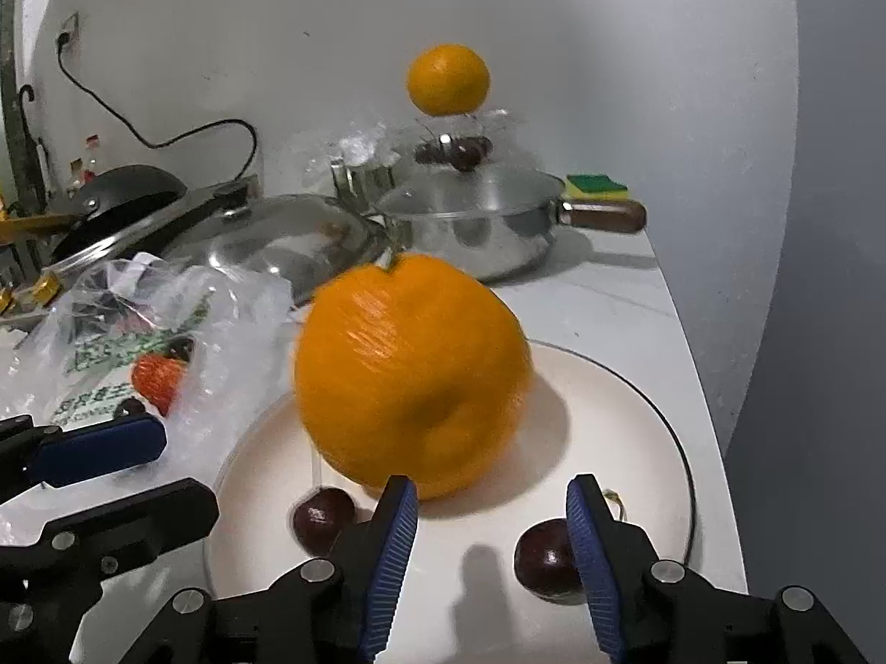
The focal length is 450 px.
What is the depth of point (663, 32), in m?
0.44
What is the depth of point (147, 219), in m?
0.44
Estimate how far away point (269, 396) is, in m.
0.22
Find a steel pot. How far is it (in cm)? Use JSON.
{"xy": [491, 221], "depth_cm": 31.5}
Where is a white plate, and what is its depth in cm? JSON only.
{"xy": [479, 652], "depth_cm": 12.2}
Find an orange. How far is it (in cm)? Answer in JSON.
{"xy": [414, 369], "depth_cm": 13.5}
